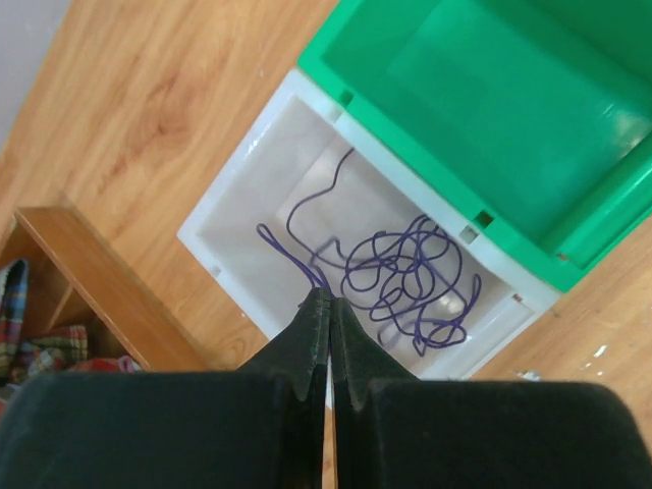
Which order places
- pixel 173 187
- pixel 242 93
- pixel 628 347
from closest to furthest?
pixel 628 347 < pixel 242 93 < pixel 173 187

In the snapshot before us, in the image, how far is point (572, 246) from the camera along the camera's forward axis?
0.699 feet

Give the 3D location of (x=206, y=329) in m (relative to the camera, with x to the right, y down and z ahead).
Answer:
(-0.098, 0.070, 0.360)

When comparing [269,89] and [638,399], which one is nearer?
[638,399]

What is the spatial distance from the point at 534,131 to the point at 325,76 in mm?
129

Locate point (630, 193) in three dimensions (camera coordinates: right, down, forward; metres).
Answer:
(0.143, -0.024, 0.203)

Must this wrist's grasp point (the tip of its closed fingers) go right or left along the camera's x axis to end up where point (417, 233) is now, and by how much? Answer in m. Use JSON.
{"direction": "right", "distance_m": 0.058}

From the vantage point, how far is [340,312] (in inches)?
4.82

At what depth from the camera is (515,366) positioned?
27.0cm

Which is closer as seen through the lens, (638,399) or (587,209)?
(587,209)

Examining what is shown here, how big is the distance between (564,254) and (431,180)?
7.8 cm

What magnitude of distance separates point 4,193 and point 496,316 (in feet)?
1.556

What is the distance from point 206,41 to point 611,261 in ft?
1.046

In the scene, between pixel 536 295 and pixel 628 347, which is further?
pixel 628 347

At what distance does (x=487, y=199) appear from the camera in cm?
26.5

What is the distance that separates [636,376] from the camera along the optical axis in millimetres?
245

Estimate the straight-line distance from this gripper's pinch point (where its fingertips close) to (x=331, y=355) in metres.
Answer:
0.053

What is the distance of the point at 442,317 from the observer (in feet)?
0.927

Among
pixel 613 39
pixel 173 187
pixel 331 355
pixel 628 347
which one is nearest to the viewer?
pixel 331 355

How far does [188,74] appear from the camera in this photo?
13.72 inches

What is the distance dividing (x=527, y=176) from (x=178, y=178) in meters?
0.260

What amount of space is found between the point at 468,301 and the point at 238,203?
0.156 m

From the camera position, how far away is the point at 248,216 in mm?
290

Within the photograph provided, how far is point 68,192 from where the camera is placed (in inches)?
16.09

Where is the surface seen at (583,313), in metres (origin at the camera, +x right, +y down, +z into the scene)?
(0.151, 0.040, 0.253)

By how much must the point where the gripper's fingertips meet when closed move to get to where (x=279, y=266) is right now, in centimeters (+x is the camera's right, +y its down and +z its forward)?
(-3.2, -0.6, 14.3)

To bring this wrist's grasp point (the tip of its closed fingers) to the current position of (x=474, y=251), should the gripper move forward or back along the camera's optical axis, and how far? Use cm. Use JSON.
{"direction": "forward", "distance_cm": 5.0}
